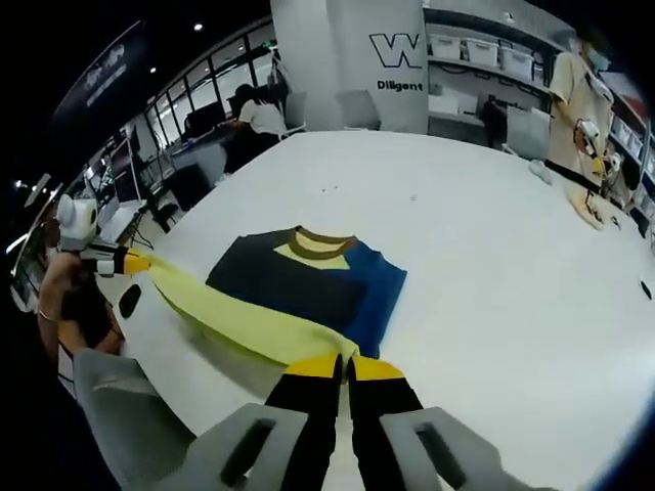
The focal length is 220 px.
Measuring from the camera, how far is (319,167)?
65.5 centimetres

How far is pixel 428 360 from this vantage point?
23.7 centimetres

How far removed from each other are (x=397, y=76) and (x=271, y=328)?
266.8 centimetres

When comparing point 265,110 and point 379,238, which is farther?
point 265,110

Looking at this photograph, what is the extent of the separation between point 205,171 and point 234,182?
1.805 meters

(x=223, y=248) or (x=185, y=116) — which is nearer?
(x=223, y=248)

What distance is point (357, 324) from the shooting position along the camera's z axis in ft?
0.930

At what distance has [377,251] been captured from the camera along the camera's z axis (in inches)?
14.46

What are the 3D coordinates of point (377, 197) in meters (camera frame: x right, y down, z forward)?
(0.088, -0.138, 0.490)

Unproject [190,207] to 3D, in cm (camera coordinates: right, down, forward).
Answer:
(-190.0, -63.1, 223.3)

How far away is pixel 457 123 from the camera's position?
1.656 metres

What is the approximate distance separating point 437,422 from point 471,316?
0.273 metres

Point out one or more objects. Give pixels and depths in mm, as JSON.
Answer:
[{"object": "yellow sleeve", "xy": [235, 316], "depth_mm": 155}]

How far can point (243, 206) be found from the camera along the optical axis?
1.833 feet

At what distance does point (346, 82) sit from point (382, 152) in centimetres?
204.1

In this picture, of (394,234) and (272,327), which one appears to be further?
(394,234)

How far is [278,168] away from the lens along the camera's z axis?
2.327ft

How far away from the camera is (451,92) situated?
54.53 inches
